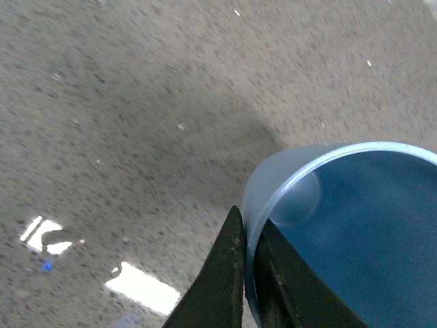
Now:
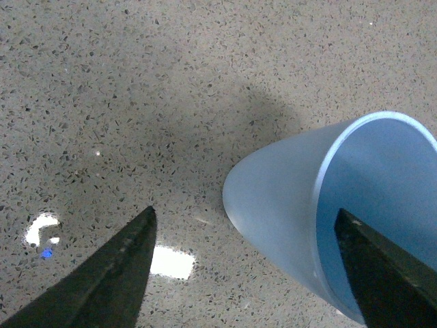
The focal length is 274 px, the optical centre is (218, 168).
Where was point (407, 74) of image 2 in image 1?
out of view
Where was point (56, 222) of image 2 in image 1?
moved
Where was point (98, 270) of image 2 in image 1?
on the gripper
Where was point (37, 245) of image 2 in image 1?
moved
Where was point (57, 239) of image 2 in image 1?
moved
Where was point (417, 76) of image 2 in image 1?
out of view
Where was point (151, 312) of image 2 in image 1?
out of view
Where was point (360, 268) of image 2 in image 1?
on the gripper
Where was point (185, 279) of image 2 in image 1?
out of view
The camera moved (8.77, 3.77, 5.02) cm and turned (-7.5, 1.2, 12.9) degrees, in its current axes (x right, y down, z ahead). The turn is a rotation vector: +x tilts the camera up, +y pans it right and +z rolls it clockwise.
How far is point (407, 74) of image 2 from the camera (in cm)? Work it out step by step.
Same point in image 1: out of view, so can't triangulate
Depth ≈ 26.9 cm
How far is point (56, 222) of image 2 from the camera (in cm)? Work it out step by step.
Same point in image 1: it moved, so can't triangulate
Depth ≈ 14.8 cm
